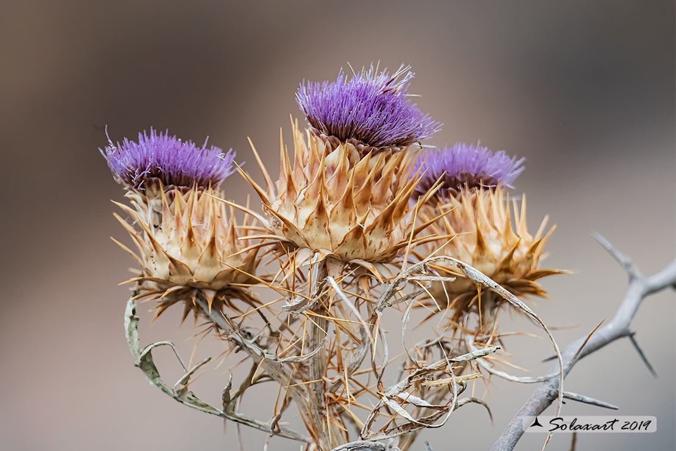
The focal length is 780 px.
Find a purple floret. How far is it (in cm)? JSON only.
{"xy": [366, 109], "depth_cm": 21.4}
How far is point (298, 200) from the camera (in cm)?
21.8
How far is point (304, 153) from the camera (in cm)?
23.0
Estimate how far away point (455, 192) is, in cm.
24.9
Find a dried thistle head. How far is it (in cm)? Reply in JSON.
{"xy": [181, 220], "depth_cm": 22.9}
